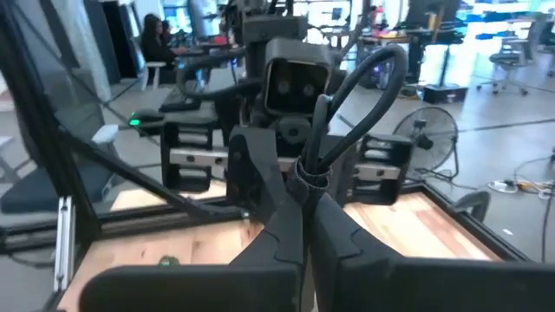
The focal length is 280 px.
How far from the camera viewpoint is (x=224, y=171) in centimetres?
20.3

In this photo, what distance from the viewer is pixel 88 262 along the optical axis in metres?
0.501

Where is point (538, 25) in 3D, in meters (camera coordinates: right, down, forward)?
(4.087, -2.055, 4.346)

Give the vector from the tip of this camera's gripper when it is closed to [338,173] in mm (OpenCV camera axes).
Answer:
(30, -8, 72)

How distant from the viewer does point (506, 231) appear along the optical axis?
1750mm

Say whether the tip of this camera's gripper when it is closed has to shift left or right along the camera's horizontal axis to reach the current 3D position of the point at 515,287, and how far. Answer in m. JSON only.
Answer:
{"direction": "right", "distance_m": 0.020}

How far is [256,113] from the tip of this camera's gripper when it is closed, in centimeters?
12.2

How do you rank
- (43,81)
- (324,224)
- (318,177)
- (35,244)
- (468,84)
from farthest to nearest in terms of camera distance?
(468,84), (35,244), (43,81), (318,177), (324,224)

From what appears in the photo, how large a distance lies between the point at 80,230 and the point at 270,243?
0.598m

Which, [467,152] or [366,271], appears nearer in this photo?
[366,271]

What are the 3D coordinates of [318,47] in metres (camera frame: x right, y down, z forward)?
(0.031, -0.079, 0.201)

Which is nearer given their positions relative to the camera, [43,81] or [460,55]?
[43,81]

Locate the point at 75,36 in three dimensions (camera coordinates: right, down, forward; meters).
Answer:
(-2.626, -1.591, 3.662)

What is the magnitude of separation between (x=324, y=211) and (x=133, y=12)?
579.4cm

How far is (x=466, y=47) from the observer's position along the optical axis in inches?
189.24

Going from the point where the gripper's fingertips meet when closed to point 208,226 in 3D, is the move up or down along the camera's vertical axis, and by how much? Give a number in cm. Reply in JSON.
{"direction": "down", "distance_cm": 12.3}

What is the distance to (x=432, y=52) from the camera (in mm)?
4644

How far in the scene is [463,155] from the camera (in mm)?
2671

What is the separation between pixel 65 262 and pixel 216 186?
0.329 meters

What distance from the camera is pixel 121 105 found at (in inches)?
161.43

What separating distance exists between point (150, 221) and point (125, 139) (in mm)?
3159

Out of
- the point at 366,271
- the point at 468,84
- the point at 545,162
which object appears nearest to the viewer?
the point at 366,271

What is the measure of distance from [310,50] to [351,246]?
0.163 meters

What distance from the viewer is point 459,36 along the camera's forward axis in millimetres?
4423

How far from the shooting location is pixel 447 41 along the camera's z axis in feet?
14.524

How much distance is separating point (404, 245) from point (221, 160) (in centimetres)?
44.3

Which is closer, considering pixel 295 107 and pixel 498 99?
pixel 295 107
